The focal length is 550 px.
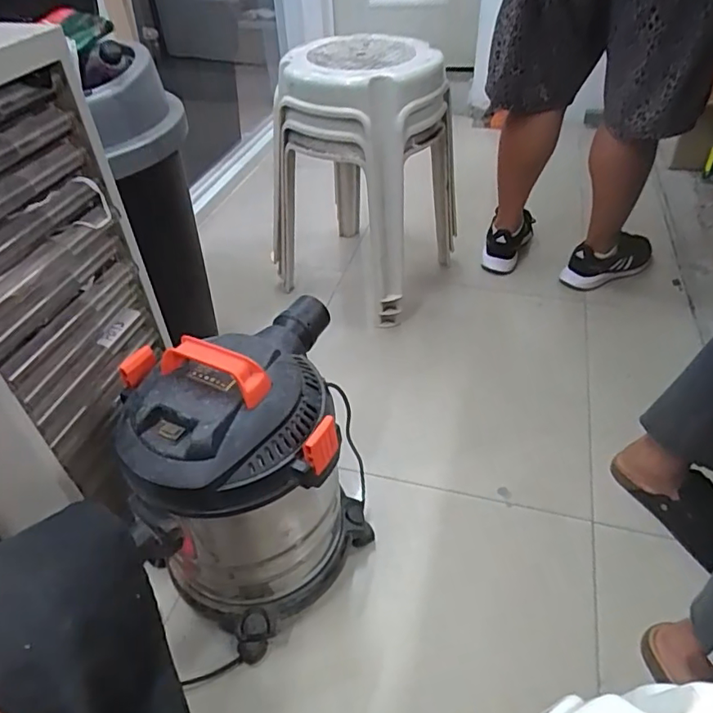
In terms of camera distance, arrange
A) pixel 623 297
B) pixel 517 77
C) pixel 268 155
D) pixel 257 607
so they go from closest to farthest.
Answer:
pixel 257 607, pixel 517 77, pixel 623 297, pixel 268 155

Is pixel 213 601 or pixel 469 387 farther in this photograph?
pixel 469 387

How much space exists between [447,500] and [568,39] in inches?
33.50

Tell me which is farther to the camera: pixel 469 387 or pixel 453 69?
pixel 453 69

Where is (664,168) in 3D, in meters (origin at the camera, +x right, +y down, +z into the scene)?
(0.976, -0.595, 1.751)

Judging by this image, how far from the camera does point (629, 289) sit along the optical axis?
1351mm

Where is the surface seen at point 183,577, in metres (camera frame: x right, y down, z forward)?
(-0.250, 0.320, 0.800)

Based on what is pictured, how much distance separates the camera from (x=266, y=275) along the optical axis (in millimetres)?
1364

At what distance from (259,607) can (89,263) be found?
1.646 feet

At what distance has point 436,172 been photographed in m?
1.193

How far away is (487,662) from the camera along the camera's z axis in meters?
0.756

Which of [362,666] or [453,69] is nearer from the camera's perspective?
[362,666]

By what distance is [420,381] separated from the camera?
112.5cm

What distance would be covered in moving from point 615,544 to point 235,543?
598mm

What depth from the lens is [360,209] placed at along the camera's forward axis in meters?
1.465

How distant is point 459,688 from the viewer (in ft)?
2.432

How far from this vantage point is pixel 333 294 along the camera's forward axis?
1409 millimetres

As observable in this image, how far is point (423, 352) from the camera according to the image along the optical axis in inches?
46.66

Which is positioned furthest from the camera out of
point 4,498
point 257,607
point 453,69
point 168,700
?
point 453,69

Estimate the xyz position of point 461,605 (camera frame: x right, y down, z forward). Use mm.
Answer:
(156, 371, 822)

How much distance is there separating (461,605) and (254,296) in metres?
0.853

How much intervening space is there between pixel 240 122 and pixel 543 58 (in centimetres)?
146.1

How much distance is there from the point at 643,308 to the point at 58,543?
128.0 centimetres
